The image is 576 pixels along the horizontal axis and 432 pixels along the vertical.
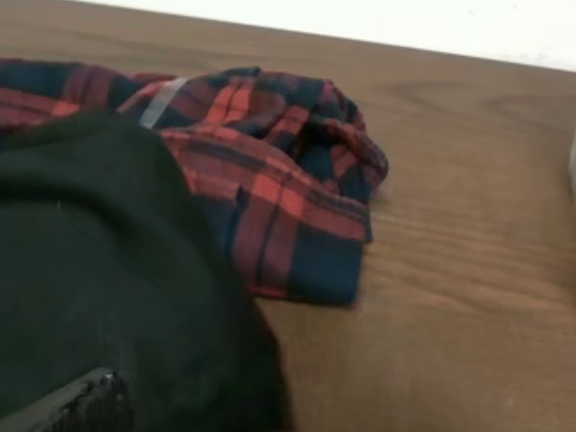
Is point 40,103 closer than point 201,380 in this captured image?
No

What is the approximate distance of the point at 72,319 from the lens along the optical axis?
0.807ft

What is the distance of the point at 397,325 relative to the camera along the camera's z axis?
307 millimetres

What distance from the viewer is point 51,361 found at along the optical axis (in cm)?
23.7

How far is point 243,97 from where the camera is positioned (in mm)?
366

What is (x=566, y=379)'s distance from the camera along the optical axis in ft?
0.906

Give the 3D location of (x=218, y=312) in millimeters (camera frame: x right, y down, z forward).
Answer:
(-27, 40, 254)

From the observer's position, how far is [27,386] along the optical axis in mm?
233

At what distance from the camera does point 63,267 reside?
0.846 ft

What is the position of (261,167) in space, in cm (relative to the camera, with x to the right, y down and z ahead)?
(-1.3, -2.5, 31.1)

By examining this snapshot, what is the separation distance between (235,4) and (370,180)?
331mm

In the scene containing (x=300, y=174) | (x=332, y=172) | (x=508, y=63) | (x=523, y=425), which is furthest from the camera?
(x=508, y=63)

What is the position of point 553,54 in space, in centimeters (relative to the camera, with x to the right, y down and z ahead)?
(27.2, -16.7, 55.7)

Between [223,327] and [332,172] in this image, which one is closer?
[223,327]

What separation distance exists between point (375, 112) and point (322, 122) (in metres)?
0.135

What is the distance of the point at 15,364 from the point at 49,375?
13mm

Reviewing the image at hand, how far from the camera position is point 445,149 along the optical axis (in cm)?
43.9

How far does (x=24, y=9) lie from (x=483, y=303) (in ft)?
1.816

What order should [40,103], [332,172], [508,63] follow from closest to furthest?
[332,172] → [40,103] → [508,63]

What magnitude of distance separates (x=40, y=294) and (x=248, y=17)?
0.447 metres

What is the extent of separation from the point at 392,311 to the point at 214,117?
0.508ft

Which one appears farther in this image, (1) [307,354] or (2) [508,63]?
(2) [508,63]

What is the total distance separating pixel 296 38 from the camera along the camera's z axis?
1.968 feet
